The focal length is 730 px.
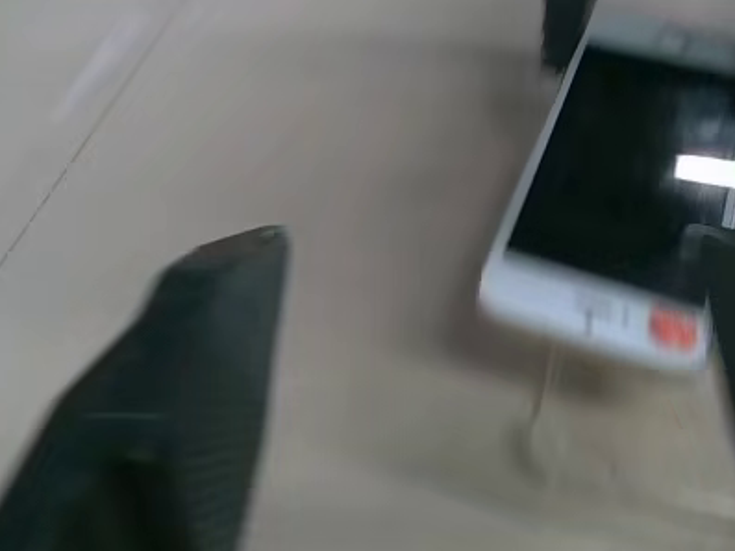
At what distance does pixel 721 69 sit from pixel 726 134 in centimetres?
2.8

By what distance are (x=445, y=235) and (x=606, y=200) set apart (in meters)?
0.054

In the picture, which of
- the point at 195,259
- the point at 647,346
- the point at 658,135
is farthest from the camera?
the point at 658,135

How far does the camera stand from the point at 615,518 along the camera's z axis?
0.171 meters

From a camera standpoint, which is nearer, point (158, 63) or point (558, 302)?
point (558, 302)

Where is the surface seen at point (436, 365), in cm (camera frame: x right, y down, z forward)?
(1.9, 2.4, 20.1)

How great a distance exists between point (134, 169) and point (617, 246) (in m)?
0.171

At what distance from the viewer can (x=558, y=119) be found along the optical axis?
21.0 centimetres

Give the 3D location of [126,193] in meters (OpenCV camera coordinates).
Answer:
(-0.083, -0.029, 0.258)

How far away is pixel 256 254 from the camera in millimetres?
96

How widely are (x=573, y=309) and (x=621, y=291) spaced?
13 millimetres

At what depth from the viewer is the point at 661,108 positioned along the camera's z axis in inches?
8.23

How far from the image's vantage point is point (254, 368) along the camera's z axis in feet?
0.297

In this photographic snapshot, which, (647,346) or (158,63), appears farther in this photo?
(158,63)

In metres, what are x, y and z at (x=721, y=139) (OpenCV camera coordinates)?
(0.101, -0.039, 0.200)

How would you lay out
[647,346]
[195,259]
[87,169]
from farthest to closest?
[87,169]
[647,346]
[195,259]

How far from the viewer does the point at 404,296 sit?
21.6 cm

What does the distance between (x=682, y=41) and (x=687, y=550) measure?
154mm

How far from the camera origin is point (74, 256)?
9.58 inches

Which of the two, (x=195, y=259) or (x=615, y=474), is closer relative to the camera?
(x=195, y=259)

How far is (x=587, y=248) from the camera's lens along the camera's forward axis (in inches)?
7.19

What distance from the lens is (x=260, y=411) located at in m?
0.093
